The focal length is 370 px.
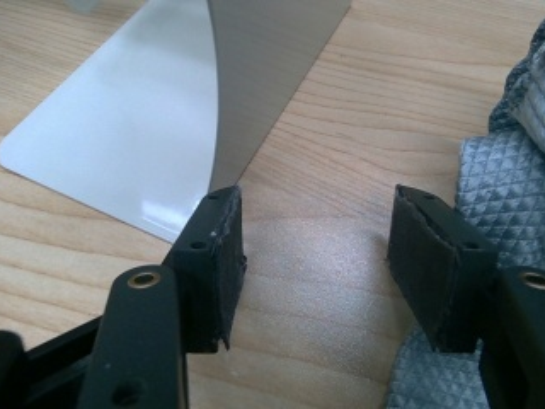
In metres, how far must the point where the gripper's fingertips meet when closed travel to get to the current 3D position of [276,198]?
0.02

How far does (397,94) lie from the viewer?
14.2cm

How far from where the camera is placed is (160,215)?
0.12m

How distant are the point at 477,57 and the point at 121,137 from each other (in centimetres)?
14.6

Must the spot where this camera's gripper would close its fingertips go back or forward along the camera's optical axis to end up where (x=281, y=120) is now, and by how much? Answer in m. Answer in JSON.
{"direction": "forward", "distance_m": 0.025}

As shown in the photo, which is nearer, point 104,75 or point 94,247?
point 94,247

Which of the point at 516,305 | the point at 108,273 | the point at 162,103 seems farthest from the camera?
the point at 162,103

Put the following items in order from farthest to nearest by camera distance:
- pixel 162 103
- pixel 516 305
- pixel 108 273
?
pixel 162 103, pixel 108 273, pixel 516 305

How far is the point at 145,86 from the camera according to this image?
149 millimetres

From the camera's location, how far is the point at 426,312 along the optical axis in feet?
0.24

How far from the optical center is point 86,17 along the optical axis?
6.84 inches

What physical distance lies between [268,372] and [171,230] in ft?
0.17

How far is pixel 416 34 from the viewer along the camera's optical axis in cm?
15.9

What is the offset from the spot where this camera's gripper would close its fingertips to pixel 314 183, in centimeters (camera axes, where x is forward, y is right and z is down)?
(1.1, 0.1, -1.6)

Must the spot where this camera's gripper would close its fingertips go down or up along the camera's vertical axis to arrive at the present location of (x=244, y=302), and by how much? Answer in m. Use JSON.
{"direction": "down", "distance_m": 0.019}

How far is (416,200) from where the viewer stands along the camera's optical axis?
85 millimetres

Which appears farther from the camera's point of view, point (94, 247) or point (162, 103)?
point (162, 103)

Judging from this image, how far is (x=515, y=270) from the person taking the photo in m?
0.06

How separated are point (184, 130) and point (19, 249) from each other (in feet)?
0.21

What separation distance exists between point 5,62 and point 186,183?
4.17 inches

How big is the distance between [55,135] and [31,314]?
6.6 centimetres

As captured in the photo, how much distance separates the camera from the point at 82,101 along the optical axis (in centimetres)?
14.6

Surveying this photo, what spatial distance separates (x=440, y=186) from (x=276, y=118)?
0.202 feet

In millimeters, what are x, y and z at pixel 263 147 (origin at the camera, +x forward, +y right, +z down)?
(131, -3, -20)

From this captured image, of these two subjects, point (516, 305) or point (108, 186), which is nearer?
point (516, 305)

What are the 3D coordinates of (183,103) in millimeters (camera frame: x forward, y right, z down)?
(144, -34, -39)

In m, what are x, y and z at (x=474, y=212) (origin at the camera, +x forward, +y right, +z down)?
(0.077, 0.043, 0.002)
